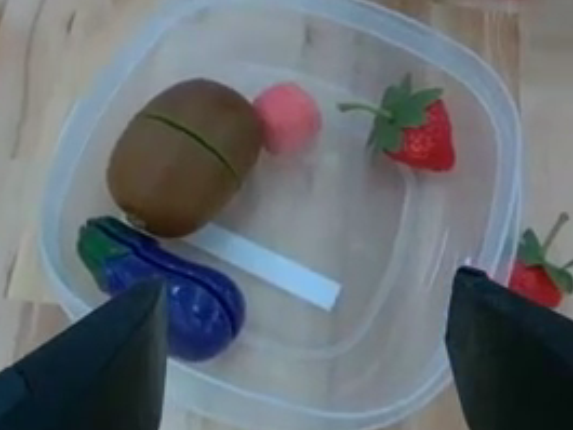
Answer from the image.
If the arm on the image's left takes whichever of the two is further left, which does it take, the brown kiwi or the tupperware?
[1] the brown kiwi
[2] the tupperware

1

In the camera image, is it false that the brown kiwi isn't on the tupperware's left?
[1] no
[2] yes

2

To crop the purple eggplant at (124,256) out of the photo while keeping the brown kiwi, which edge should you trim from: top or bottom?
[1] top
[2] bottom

2

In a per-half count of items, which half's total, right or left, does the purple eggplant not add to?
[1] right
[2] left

1

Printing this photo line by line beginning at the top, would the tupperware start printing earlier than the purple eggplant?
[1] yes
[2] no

2

